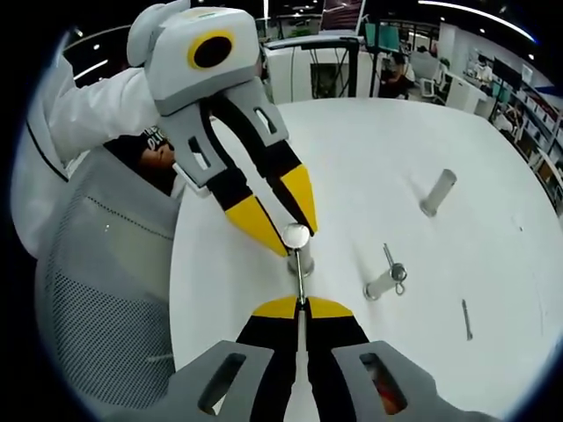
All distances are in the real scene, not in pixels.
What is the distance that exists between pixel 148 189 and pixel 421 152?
44.7cm

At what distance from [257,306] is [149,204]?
0.644ft

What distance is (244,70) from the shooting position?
98 millimetres

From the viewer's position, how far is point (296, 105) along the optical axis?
398 millimetres

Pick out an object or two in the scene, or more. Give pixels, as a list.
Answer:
- cotter (301, 277)

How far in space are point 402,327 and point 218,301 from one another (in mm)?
182

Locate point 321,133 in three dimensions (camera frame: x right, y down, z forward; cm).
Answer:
(5.1, -14.9, 31.2)

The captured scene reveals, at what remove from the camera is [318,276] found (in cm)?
17.2

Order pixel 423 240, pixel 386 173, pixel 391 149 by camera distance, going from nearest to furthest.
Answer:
pixel 423 240 → pixel 386 173 → pixel 391 149

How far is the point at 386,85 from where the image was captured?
1.51m

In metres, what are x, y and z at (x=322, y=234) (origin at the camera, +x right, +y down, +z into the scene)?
(0.031, 0.020, 0.198)

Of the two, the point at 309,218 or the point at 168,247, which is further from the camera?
the point at 168,247

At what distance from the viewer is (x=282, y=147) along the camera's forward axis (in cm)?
12.5

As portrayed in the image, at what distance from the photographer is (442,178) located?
157 millimetres

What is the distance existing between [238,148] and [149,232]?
0.676 ft

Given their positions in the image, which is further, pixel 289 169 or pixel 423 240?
pixel 423 240

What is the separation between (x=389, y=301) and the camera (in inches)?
5.85

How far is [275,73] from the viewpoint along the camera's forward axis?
151.2 cm
